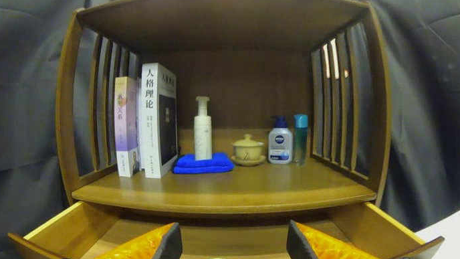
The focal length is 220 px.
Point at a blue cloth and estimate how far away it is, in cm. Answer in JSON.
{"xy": [189, 166], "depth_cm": 47.0}
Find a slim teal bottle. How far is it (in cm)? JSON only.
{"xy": [299, 148], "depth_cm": 53.3}
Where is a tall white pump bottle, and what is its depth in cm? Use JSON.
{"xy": [201, 120], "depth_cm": 52.6}
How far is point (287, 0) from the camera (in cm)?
29.2
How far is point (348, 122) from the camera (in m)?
0.422
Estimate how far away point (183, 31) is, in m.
0.435
